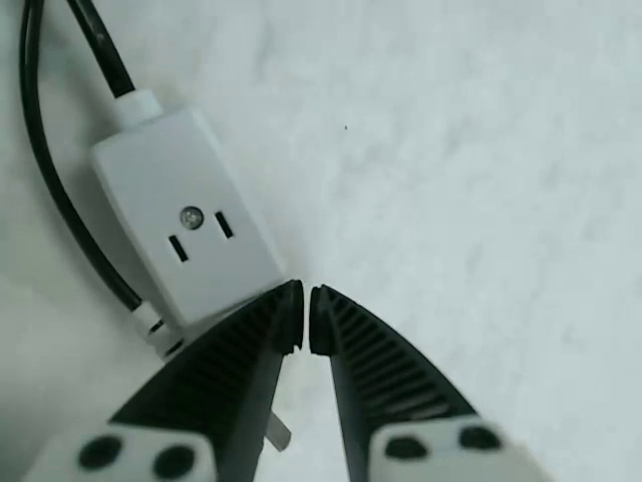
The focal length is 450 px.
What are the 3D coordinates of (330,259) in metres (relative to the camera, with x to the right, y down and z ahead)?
(0.000, 0.005, 0.135)

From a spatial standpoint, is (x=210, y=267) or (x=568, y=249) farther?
(x=568, y=249)

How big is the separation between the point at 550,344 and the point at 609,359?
24 mm

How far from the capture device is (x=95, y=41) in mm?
113

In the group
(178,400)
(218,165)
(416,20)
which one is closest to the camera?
(178,400)

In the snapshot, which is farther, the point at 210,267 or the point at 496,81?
the point at 496,81

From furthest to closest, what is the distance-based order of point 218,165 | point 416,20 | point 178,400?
point 416,20 → point 218,165 → point 178,400

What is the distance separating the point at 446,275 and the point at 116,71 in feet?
0.35

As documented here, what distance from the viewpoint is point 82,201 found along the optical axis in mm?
123

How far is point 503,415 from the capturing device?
148 mm

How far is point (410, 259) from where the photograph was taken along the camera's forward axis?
5.48 inches

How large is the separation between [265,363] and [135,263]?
2.08 inches

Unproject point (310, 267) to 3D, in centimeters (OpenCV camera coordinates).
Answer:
(-0.6, 0.8, 13.4)

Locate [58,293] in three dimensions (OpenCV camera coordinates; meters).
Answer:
(-0.074, 0.014, 0.123)

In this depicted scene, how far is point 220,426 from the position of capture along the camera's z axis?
0.261 feet

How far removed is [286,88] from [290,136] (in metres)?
0.01

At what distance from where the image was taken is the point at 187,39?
0.12 meters

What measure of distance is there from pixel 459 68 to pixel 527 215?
51 millimetres

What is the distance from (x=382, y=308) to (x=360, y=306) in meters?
0.02

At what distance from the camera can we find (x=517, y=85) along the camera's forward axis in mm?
143

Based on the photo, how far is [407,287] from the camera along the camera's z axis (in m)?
0.14

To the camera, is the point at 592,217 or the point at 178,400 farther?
the point at 592,217

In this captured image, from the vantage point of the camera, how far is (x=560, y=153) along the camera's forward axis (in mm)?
146
